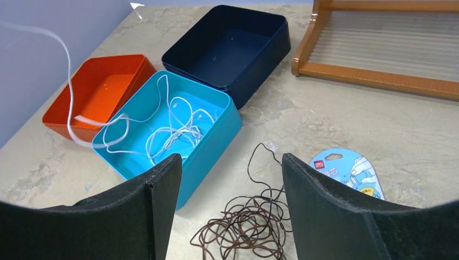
Looking at this frame, should the TCP go left to align with the teal bin at (206, 98)? Answer: yes
How far does the arm still need to advance before the fingertips are even with the correction-tape pack at (340, 162)? Answer: About 78 mm along the axis.
Please report the left/right offset of the correction-tape pack at (340, 162) from the gripper. Answer: It's 139 mm to the right.
In gripper-forward terms, how far away is the teal bin at (206, 98) from the tips? Answer: Approximately 229 mm.
